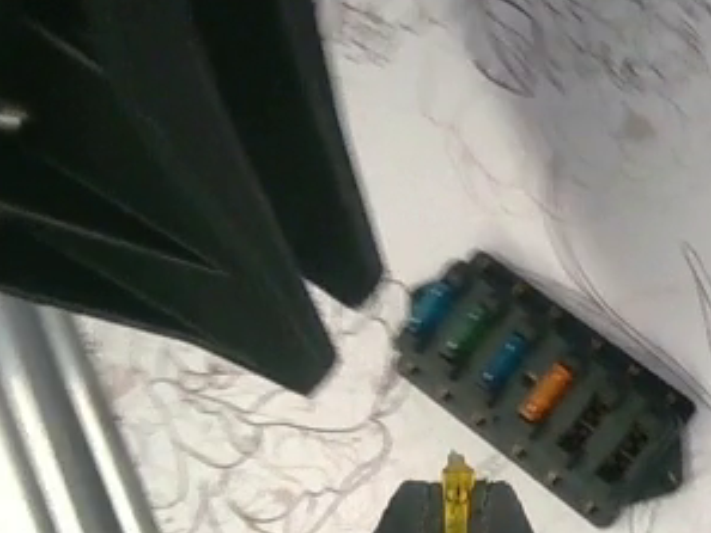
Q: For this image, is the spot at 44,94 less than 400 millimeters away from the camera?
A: yes
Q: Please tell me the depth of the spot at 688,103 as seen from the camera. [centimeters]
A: 32.1 centimeters
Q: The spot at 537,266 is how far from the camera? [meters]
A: 0.328 meters
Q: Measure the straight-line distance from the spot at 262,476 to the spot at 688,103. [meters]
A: 0.202 meters
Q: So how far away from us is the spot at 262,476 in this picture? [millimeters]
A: 350 millimeters
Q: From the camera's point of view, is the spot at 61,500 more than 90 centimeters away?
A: no
